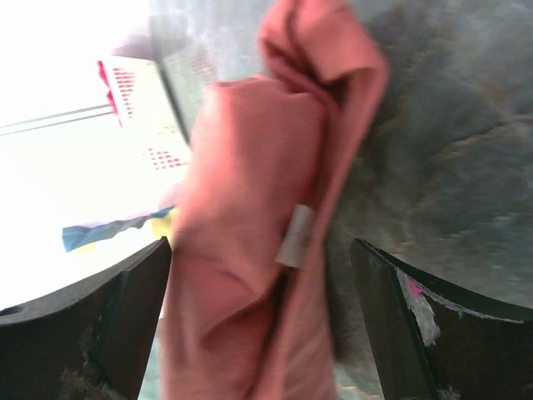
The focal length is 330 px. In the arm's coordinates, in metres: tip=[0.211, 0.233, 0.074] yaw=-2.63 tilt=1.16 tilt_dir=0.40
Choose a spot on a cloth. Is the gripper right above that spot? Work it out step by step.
Cloth: at (276, 139)
Spot straight below the gripper: (260, 246)
Error right in the image ≈ -0.006 m (measured in the arm's xy plane; from this camera angle, the point appears right of the landing spot)
Error up in the image ≈ 0.051 m
Image right, in the arm's axes = (cos(yaw), sin(yaw)) = (cos(-2.63), sin(-2.63)) = (-0.872, -0.490)
Image up, in the arm's axes = (-sin(yaw), cos(yaw)) = (0.490, -0.872)
Move = error right × image right + error up × image up = -0.006 × (-0.872, -0.490) + 0.051 × (0.490, -0.872) = (0.030, -0.042) m
Goal = tip + move = (0.211, 0.233) + (0.030, -0.042) = (0.241, 0.191) m
Distance to move = √(0.030² + (-0.042)²) = 0.052 m
Lined up (within 0.02 m)? 0.052 ≥ 0.02, so no
